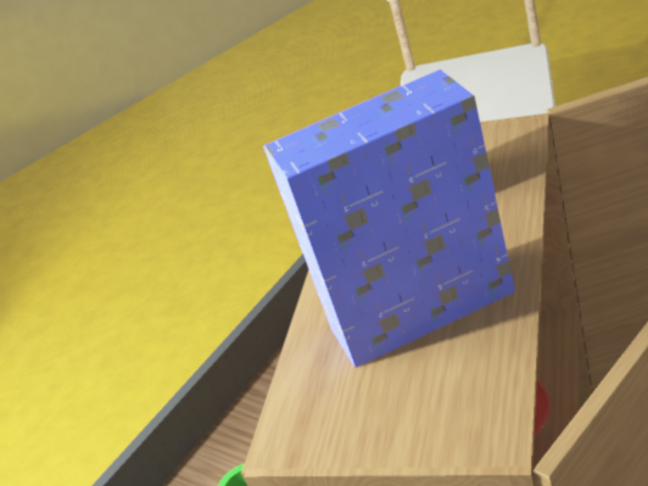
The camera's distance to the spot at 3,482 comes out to two hundred sixty-two centimetres.
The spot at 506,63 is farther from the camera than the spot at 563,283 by one hundred fifty-six centimetres.
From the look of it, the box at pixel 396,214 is seventy-five centimetres from the camera.
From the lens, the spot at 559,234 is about one hundred fourteen centimetres away.
